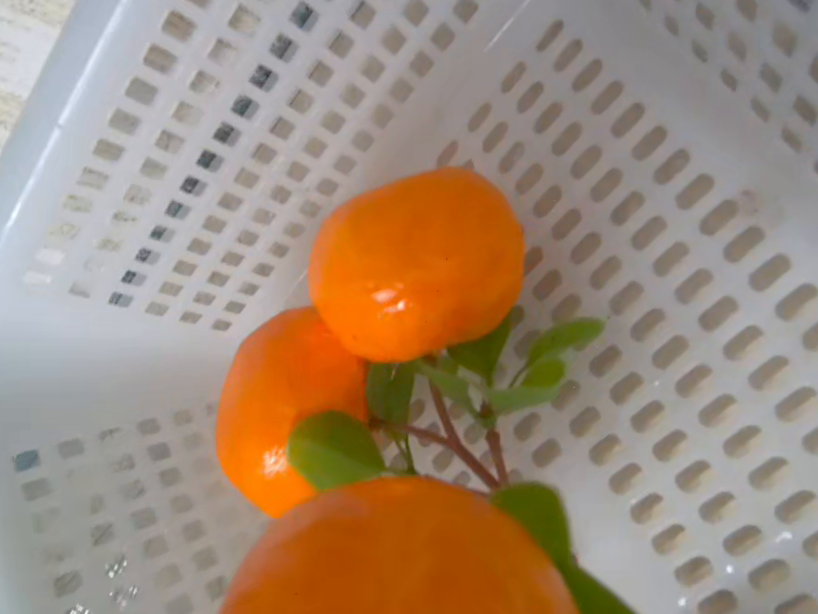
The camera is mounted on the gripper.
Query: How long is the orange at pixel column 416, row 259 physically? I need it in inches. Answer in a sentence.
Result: Judging from the image, the orange at pixel column 416, row 259 is about 2.3 inches long.
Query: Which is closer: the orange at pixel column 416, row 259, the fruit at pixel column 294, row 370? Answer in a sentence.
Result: Looking at the orange at pixel column 416, row 259 and the fruit at pixel column 294, row 370, the camera sits closer to the orange.
